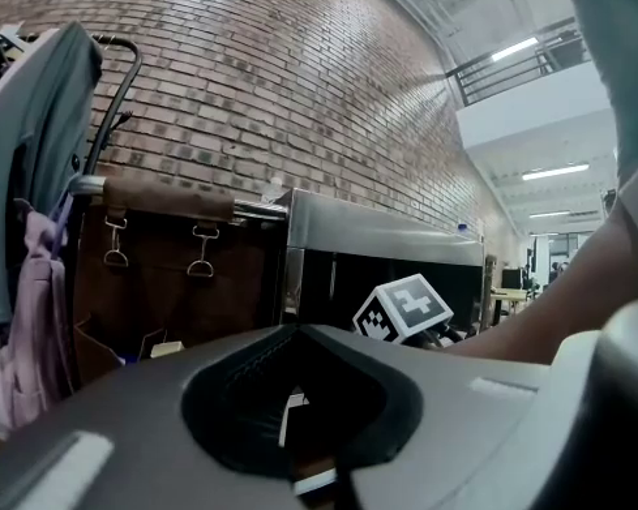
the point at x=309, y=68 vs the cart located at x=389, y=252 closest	The cart located at x=389, y=252.
